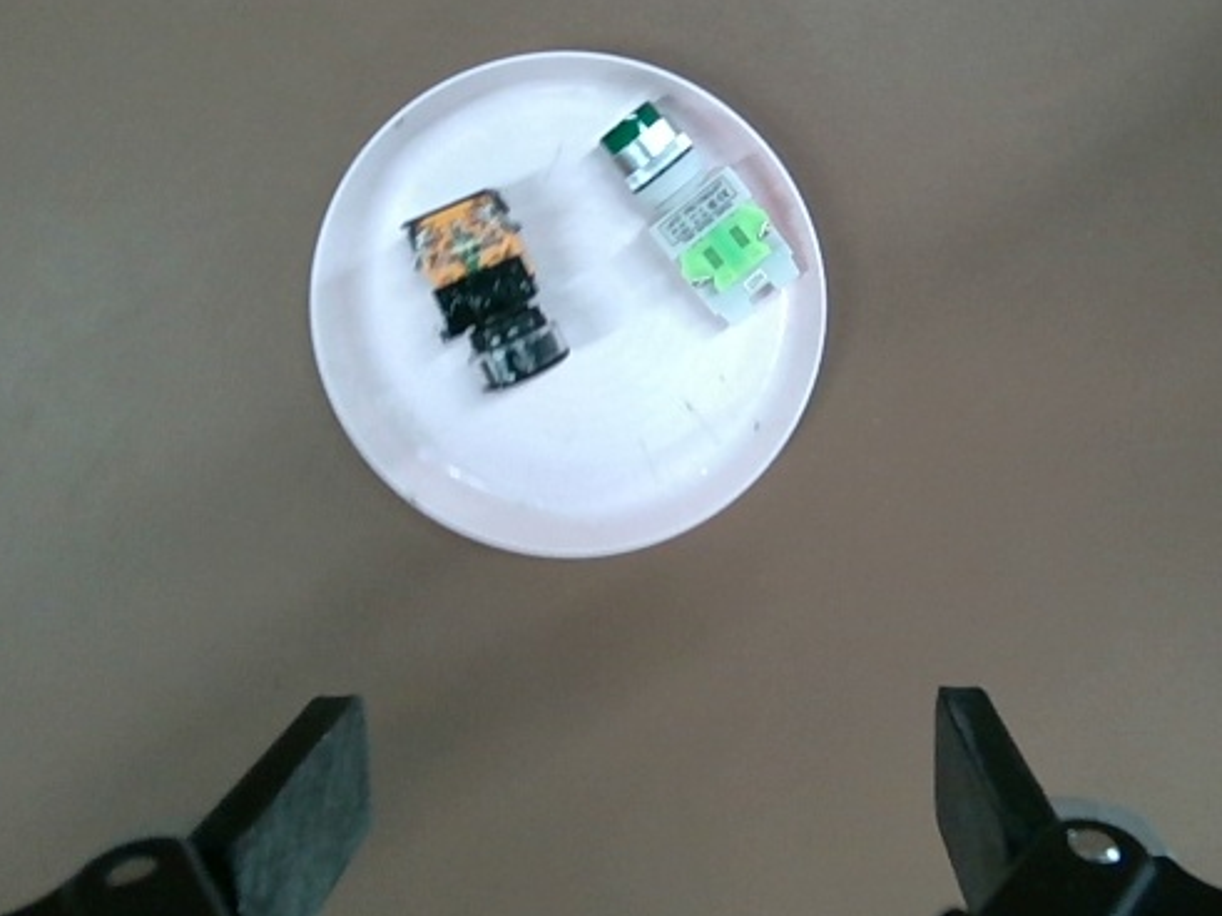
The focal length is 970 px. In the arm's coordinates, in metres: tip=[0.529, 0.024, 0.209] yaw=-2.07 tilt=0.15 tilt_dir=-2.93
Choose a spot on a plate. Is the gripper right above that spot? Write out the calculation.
Plate: at (640, 436)
Where the gripper would land: (635, 399)
Gap right in the image ≈ 0.001 m
Gap up in the image ≈ -0.015 m
Image right, in the arm's axes = (cos(yaw), sin(yaw)) = (cos(-2.07), sin(-2.07)) = (-0.479, -0.878)
Image up, in the arm's axes = (-sin(yaw), cos(yaw)) = (0.878, -0.479)
Move = gap right × image right + gap up × image up = 0.001 × (-0.479, -0.878) + (-0.015) × (0.878, -0.479) = (-0.014, 0.006) m
Goal = tip + move = (0.529, 0.024) + (-0.014, 0.006) = (0.515, 0.030) m
Distance to move = √((-0.014)² + 0.006²) = 0.015 m
Lined up (within 0.02 m)? 0.015 < 0.02, so yes
